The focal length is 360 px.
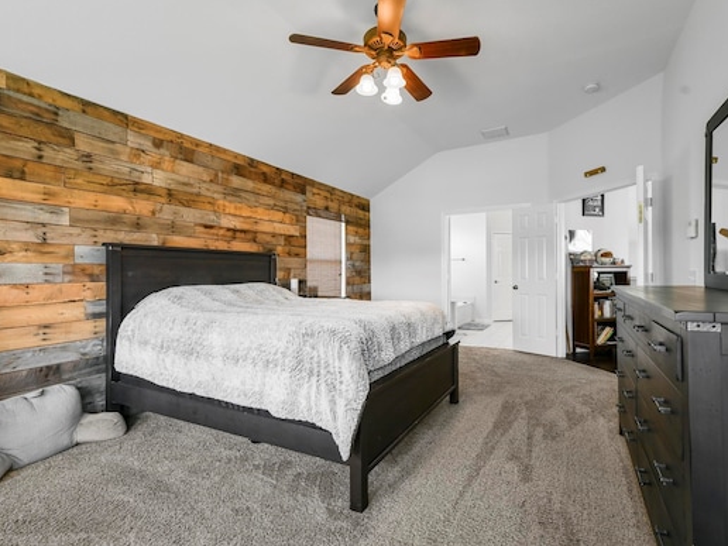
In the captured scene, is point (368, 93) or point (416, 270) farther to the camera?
point (416, 270)

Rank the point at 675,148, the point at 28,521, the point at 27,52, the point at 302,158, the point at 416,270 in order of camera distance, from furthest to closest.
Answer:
the point at 416,270, the point at 302,158, the point at 675,148, the point at 27,52, the point at 28,521

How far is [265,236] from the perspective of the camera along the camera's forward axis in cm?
422

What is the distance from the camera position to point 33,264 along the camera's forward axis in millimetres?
2535

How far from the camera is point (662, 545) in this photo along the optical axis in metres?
1.17

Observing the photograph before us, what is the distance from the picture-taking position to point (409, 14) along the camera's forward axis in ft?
8.33

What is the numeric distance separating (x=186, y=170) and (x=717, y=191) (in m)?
3.99

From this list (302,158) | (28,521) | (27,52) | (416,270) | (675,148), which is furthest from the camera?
(416,270)

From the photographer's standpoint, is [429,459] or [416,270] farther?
[416,270]

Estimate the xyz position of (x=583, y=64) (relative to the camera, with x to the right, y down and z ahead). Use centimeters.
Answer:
(201, -190, 309)

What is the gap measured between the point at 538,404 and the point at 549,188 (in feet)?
9.83

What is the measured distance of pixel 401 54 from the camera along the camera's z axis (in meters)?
2.28

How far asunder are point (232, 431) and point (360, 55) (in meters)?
2.98

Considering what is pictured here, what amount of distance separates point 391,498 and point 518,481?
68 cm

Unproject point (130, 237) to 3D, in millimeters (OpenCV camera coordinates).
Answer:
(-1839, -281, 3036)

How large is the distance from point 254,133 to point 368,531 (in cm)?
349

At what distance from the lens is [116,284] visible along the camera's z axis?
9.26 ft

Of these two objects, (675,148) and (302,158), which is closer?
(675,148)

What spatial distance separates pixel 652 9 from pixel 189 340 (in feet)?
12.9

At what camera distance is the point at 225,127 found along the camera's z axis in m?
3.50

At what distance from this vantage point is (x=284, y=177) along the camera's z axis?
444cm

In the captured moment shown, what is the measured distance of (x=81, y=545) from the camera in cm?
158

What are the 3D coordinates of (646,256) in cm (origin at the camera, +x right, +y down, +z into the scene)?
(237, -14, 279)
